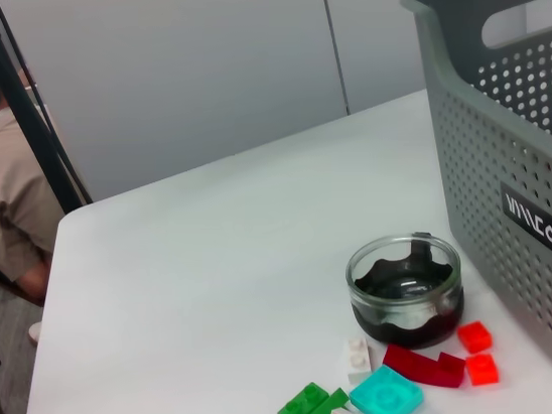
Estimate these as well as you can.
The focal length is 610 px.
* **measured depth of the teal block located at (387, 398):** 36.7 cm
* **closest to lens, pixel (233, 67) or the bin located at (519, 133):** the bin located at (519, 133)
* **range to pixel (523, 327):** 39.9 cm
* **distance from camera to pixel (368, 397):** 37.0 cm
